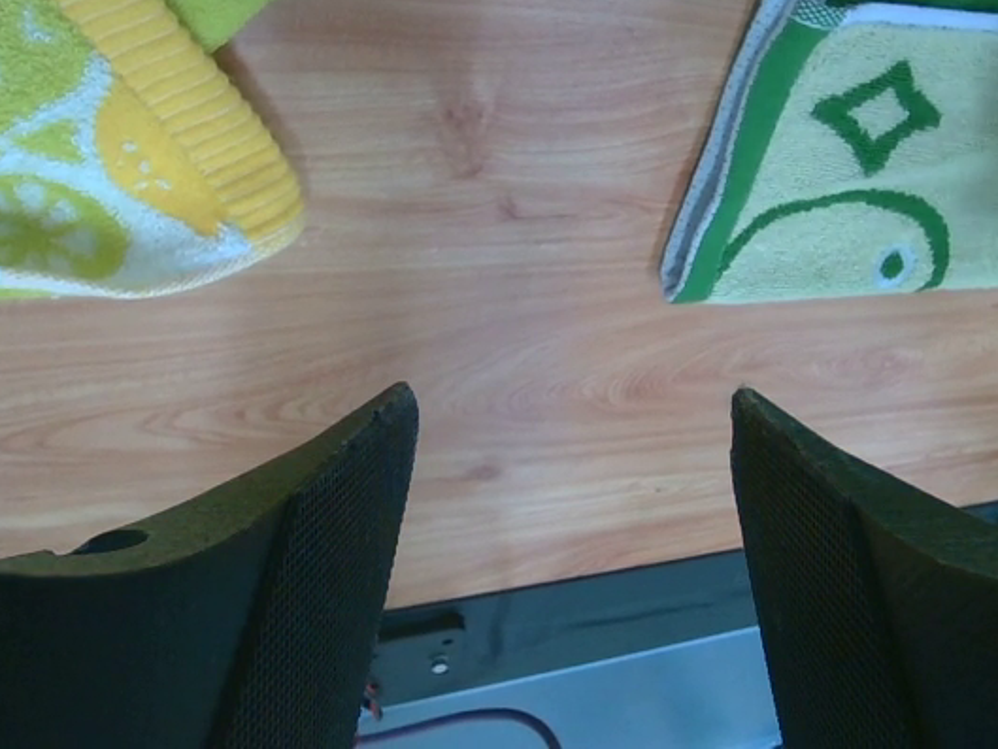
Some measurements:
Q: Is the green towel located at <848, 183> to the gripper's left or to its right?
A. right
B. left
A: A
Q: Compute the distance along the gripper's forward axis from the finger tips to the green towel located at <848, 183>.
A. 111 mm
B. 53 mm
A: A
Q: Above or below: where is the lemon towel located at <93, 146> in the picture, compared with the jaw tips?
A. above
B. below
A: A
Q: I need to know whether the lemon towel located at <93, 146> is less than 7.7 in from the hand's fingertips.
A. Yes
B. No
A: A
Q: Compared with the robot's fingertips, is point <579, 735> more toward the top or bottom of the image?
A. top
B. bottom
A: B
